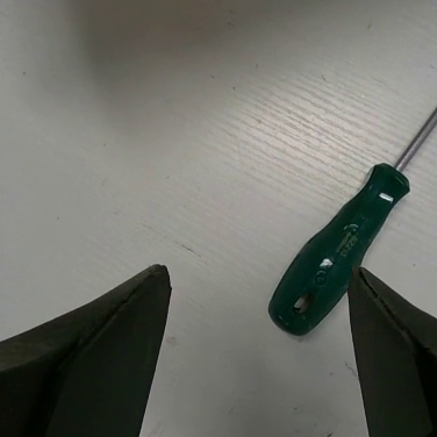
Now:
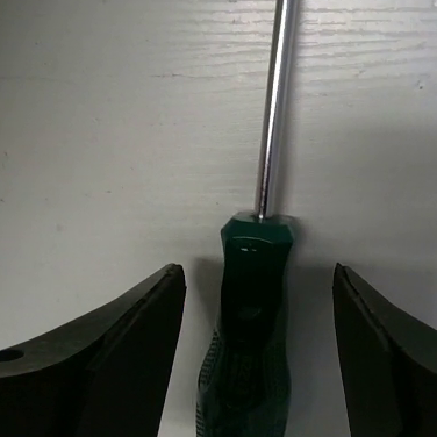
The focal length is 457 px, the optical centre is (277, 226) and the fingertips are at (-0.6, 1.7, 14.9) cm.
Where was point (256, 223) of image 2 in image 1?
[395, 170]
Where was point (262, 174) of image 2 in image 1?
[405, 151]
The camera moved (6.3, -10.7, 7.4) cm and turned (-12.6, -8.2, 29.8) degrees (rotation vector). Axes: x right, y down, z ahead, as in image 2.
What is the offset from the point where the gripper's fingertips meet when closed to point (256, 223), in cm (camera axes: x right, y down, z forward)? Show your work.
Same point in image 1: (395, 170)
Lens distortion: small
Without the rotation = (395, 170) rotated by (12.6, 8.2, -29.8) degrees = (399, -14)
Disparity in y = -14 − 223 = -237 px
Pixels from centre = -14 − 226 = -240 px
Depth = (focal length × move down − pixels from centre × move ahead) / disparity = (457 × (-10.7) − (-240) × 7.4) / (-237) = (-4889.9 − (-1776)) / (-237) = -3113.9 / (-237) = 13.1 cm
Right of the camera = (x − centre x) × depth / focal length = (256 − 277) × 13.1 / 457 = -0.6 cm
Down from the camera = (y − centre y) × depth / focal length = (223 − 226) × 13.1 / 457 = -0.1 cm
From the fingertips = (right, down, depth) − fingertips = (-0.6, -0.1, 13.1) − (-0.6, 1.7, 14.9) = (0.0, -1.8, -1.8) cm
Is that point where the fingertips would close? no
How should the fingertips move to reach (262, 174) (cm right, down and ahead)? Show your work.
Same point in image 1: (405, 151)
Lens distortion: small
Without the rotation = (405, 151) rotated by (12.6, 8.2, -29.8) degrees = (399, -40)
Disparity in y = -40 − 174 = -214 px
Pixels from centre = -40 − 226 = -266 px
Depth = (focal length × move down − pixels from centre × move ahead) / disparity = (457 × (-10.7) − (-266) × 7.4) / (-214) = (-4889.9 − (-1968.4)) / (-214) = -2921.5 / (-214) = 13.7 cm
Right of the camera = (x − centre x) × depth / focal length = (262 − 277) × 13.7 / 457 = -0.4 cm
Down from the camera = (y − centre y) × depth / focal length = (174 − 226) × 13.7 / 457 = -1.6 cm
From the fingertips = (right, down, depth) − fingertips = (-0.4, -1.6, 13.7) − (-0.6, 1.7, 14.9) = (0.2, -3.3, -1.2) cm
Is that point where the fingertips would close? no
